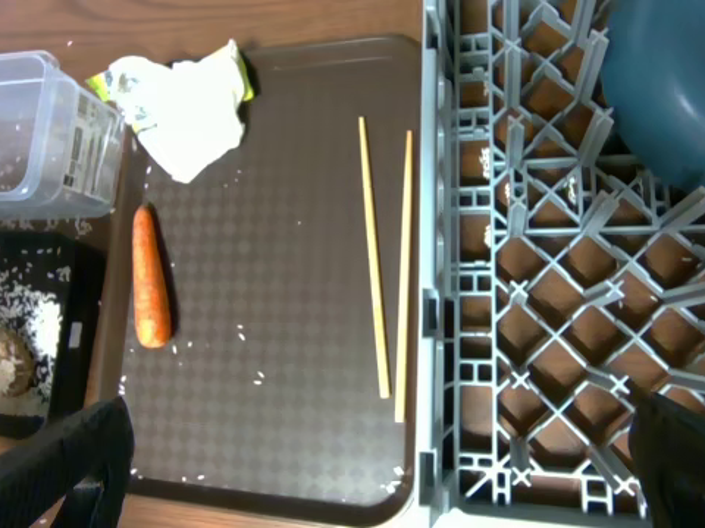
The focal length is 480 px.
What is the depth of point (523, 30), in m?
0.386
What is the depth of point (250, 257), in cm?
42.7
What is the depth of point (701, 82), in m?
0.272
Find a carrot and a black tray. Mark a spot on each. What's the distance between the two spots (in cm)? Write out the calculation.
Carrot: at (152, 305), depth ≈ 41.8 cm
Black tray: at (77, 294), depth ≈ 43.3 cm
Difference in the image plane ≈ 7.7 cm
Depth difference = 43.3 − 41.8 = 1.5 cm
Total distance = √(difference in the image plane² + depth difference²) = √(7.7² + 1.5²) = 7.8 cm
